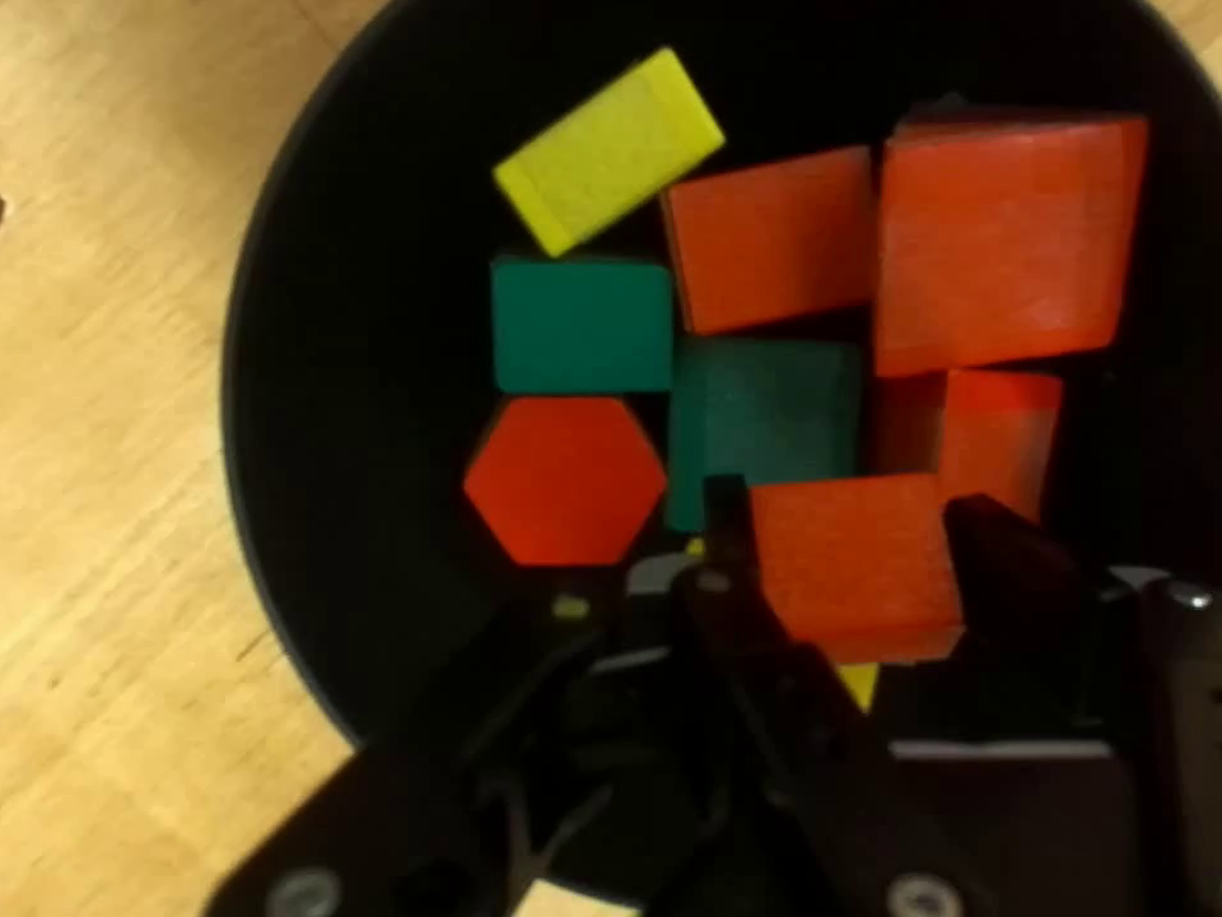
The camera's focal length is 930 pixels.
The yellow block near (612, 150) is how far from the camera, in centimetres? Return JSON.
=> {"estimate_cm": 16}
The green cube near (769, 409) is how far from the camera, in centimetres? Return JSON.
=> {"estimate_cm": 18}
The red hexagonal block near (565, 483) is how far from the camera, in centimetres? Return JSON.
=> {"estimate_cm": 18}
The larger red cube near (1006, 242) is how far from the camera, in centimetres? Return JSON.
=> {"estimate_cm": 16}
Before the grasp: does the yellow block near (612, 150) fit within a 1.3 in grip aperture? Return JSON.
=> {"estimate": true}
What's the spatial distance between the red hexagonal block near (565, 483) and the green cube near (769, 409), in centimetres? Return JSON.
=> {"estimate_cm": 4}
